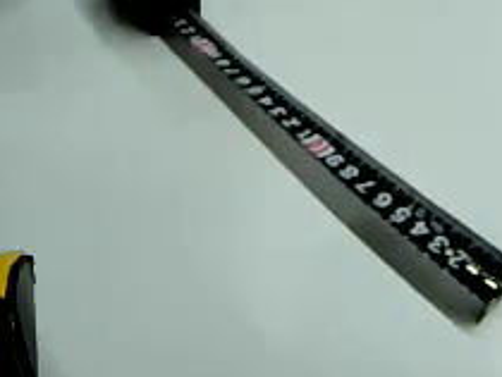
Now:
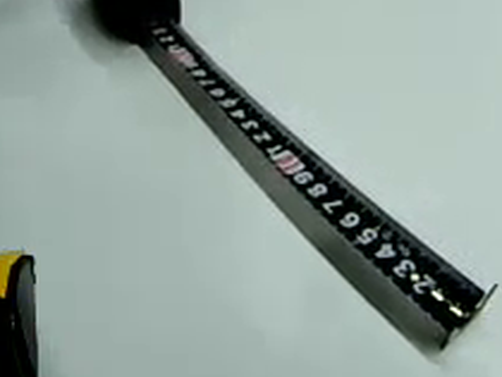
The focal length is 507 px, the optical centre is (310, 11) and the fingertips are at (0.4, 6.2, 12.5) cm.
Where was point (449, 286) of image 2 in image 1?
[483, 259]
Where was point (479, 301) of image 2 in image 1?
out of view
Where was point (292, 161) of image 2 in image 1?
[322, 144]
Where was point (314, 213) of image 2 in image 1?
[346, 193]
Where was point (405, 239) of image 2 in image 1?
[438, 216]
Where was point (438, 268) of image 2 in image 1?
[471, 242]
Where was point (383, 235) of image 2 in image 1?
[416, 212]
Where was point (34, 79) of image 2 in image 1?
[48, 73]
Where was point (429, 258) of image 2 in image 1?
[462, 234]
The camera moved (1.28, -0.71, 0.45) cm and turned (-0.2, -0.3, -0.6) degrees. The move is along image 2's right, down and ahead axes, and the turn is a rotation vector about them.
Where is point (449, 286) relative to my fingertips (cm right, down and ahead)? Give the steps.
Match in image 1: (483, 259)
Lens distortion: too large to triangulate
Estimated depth ≈ 15.9 cm
Right of the camera ≈ 5.0 cm
Down from the camera ≈ 9.9 cm
From the fingertips = (right, down, depth) - fingertips = (5.0, 9.9, 15.9) - (0.4, 6.2, 12.5) = (4.6, 3.7, 3.4) cm
Between the fingers? no
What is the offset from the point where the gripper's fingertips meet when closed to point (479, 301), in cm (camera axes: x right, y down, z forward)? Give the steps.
Match in image 1: out of view, so can't triangulate
Estimated depth ≈ 15.2 cm
Right of the camera ≈ 6.0 cm
Down from the camera ≈ 10.3 cm
From the fingertips = (right, down, depth) - fingertips = (6.0, 10.3, 15.2) - (0.4, 6.2, 12.5) = (5.6, 4.1, 2.7) cm
Between the fingers? no
